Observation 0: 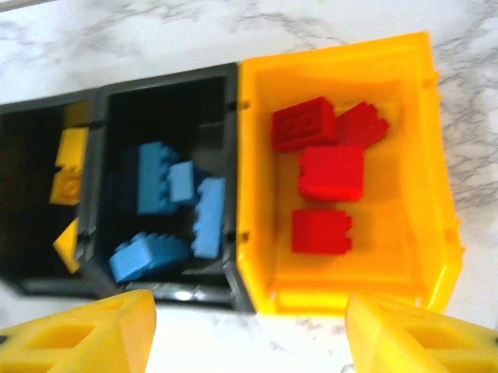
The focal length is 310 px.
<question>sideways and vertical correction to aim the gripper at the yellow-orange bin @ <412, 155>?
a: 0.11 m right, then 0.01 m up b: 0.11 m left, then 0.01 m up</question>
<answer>a</answer>
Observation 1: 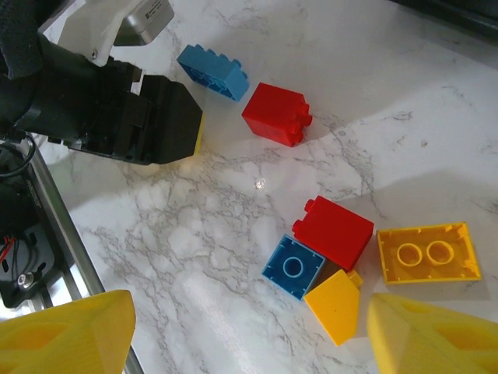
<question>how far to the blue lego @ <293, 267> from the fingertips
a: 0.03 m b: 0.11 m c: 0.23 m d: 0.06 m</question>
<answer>b</answer>
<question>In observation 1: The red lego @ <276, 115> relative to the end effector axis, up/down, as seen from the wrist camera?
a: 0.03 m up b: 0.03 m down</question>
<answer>a</answer>
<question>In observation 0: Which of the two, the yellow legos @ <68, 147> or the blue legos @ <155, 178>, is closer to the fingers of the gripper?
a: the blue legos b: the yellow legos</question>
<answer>a</answer>
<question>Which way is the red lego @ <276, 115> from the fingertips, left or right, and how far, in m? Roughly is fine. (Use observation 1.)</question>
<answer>0.02 m right</answer>
